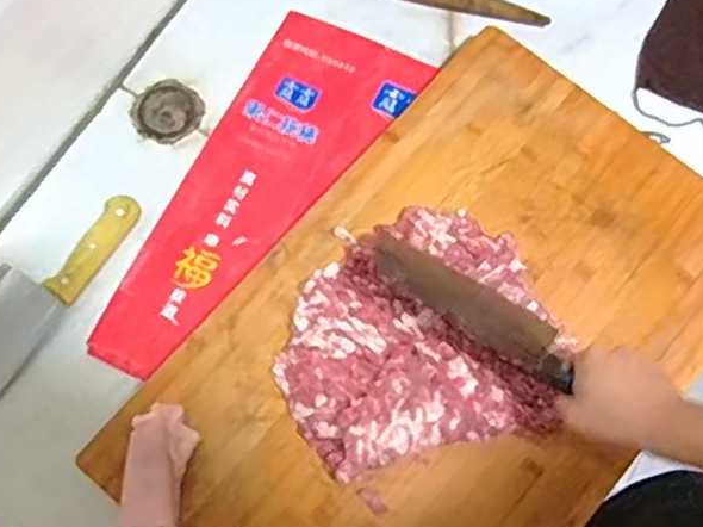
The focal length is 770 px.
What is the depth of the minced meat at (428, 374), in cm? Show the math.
Opposite edges: (274, 382), (544, 308)
Real span ≈ 24.4 cm
Span in the image = sqrt((544 - 274)^2 + (382 - 308)^2) = 280 px
Distance = focal length * real span / span in the image = 770 * 24.4 / 280 = 67.1 cm
